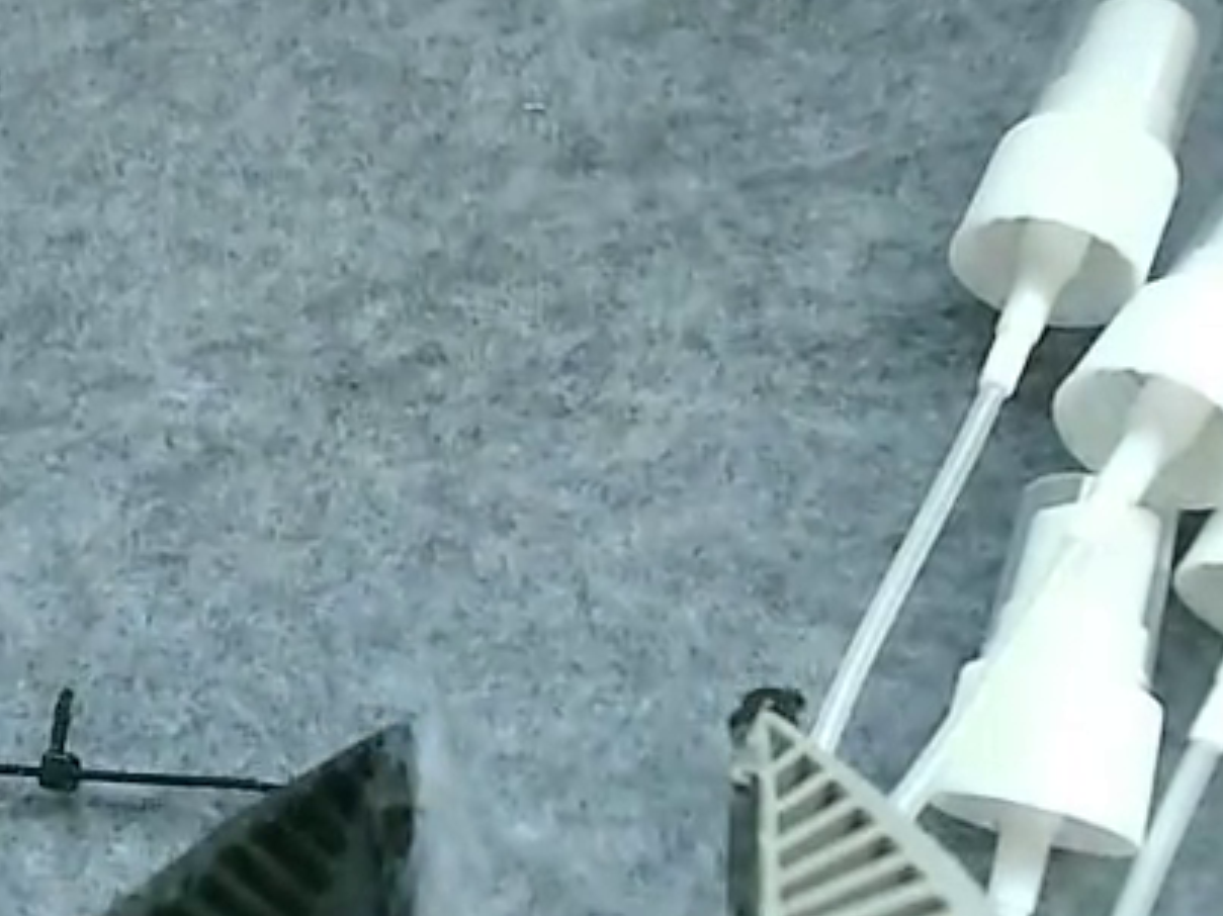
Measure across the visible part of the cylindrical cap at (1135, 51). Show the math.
Physical size: about 1.7 cm
Endpoints: (1071, 30), (1201, 73)
Apparent size = sqrt((1201 - 1071)^2 + (73 - 30)^2) = 137 px
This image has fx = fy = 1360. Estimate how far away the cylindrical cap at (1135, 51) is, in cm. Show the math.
Depth = focal length * physical size / apparent size = 1360 * 1.7 / 137 = 16.9 cm
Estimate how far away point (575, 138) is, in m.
0.199
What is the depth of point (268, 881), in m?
0.108
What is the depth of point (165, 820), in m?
0.187
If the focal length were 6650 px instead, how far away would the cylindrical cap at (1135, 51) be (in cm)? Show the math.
Depth = focal length * physical size / apparent size = 6650 * 1.7 / 137 = 82.5 cm
